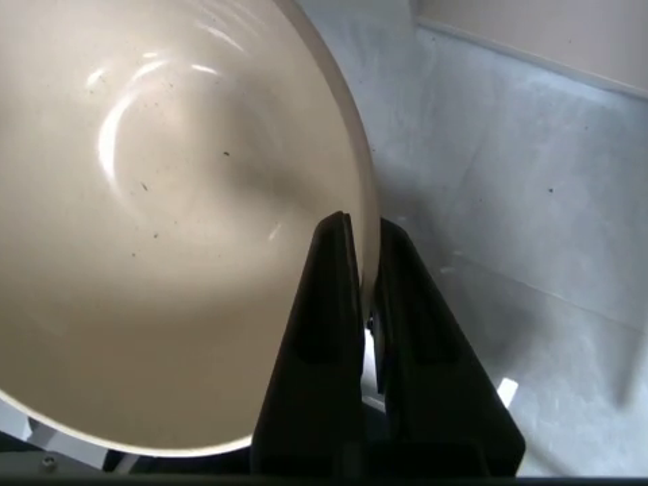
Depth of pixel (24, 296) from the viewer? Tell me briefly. It's about 15.0 centimetres away.
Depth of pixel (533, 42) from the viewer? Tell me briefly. It's about 46.1 centimetres away.
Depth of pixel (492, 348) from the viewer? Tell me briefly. It's about 63.2 centimetres away.
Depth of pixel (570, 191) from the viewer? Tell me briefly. It's about 58.7 centimetres away.
